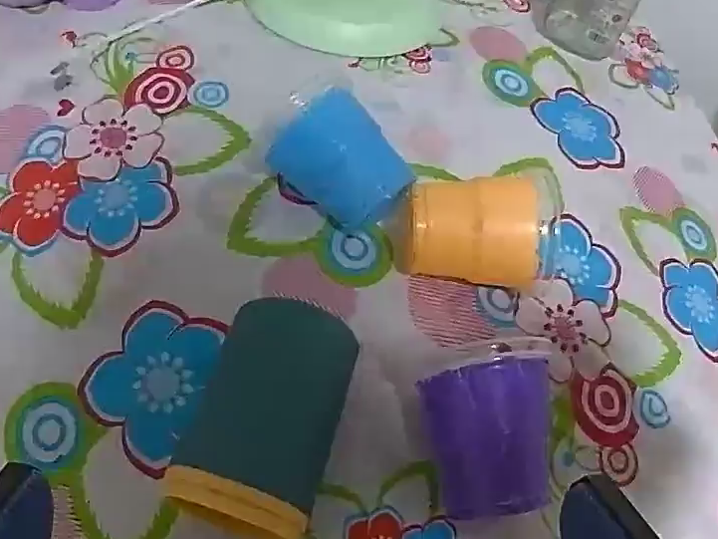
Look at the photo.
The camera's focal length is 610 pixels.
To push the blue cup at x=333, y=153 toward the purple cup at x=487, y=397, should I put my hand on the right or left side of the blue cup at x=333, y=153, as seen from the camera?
left
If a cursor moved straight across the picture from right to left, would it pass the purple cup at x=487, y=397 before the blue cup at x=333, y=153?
yes
